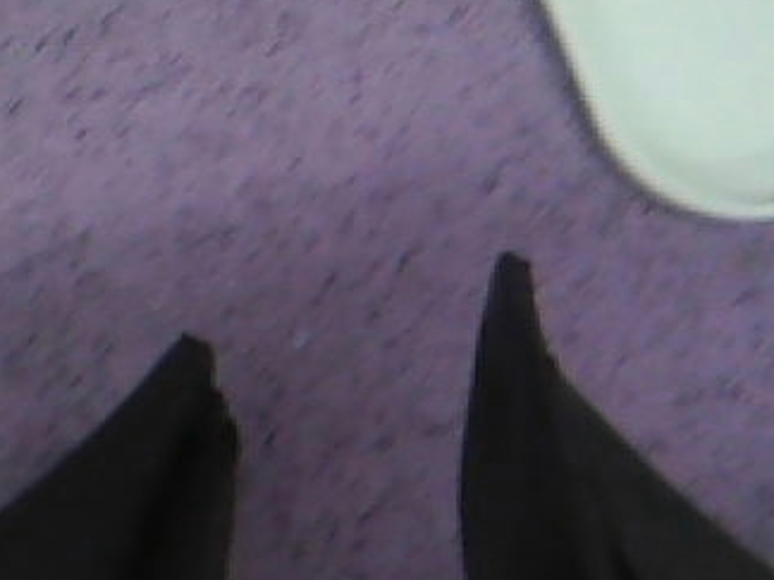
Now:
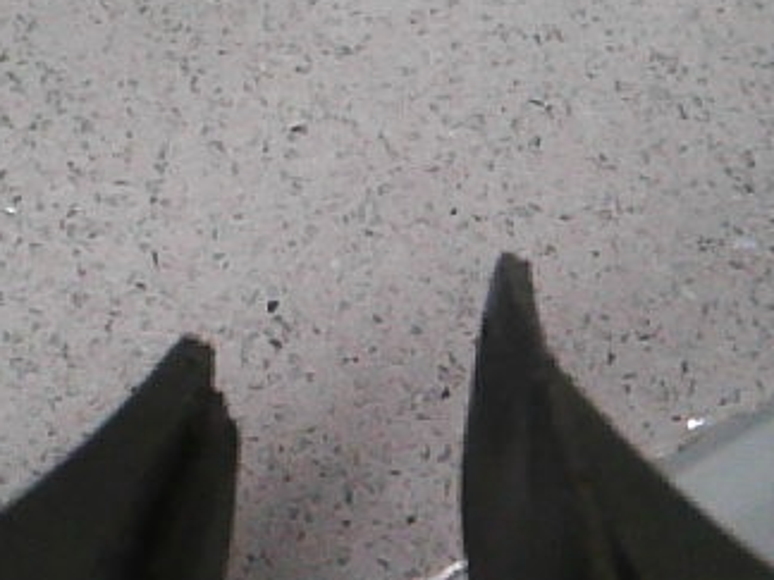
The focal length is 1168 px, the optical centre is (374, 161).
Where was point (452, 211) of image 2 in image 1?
out of view
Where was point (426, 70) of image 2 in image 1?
hidden
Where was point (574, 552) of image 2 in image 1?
on the gripper
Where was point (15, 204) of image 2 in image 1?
hidden
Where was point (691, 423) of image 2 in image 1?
out of view
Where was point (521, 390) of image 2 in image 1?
on the gripper
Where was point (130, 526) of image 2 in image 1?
on the gripper
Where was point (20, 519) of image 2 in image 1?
on the gripper
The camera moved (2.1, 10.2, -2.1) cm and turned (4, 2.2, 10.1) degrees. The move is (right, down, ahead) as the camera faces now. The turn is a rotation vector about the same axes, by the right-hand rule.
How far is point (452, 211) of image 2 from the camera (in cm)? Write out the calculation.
Match in image 1: out of view, so can't triangulate
Estimated depth ≈ 25.4 cm
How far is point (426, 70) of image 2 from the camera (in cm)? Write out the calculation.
Match in image 1: hidden, so can't triangulate
Estimated depth ≈ 26.9 cm
